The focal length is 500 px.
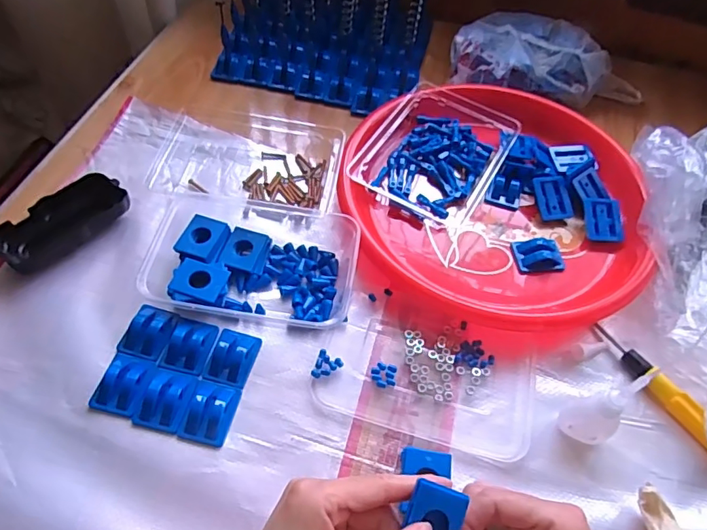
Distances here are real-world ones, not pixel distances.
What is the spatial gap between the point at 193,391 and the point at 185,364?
0.089 feet

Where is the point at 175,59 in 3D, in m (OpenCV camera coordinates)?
(-0.219, -0.253, 0.620)

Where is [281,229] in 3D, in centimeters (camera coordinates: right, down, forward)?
(-6.8, -3.3, 47.9)

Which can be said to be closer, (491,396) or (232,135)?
(491,396)

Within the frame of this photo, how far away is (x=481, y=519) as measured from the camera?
291 millimetres

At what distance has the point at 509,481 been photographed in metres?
0.363

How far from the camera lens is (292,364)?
0.402m

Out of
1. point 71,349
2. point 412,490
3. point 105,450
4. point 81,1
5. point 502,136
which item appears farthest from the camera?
point 81,1

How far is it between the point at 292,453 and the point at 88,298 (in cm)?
21.6

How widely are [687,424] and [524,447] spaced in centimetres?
12.8

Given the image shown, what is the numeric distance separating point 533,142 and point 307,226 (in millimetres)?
261

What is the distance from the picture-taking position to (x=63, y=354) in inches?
15.41

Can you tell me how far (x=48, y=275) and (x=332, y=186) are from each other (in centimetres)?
25.8

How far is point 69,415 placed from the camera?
362 mm

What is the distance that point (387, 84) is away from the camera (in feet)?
1.994

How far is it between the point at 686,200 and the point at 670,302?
8.6cm

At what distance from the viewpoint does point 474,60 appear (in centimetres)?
58.4

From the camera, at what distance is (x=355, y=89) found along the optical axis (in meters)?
0.593

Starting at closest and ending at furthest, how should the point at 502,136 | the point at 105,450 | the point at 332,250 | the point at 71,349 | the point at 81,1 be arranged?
1. the point at 105,450
2. the point at 71,349
3. the point at 332,250
4. the point at 502,136
5. the point at 81,1

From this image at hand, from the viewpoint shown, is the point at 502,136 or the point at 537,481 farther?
the point at 502,136

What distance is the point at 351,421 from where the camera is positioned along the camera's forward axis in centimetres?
37.7

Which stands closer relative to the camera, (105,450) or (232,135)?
(105,450)

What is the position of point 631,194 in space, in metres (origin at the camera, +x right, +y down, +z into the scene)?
(0.289, -0.074, 0.524)
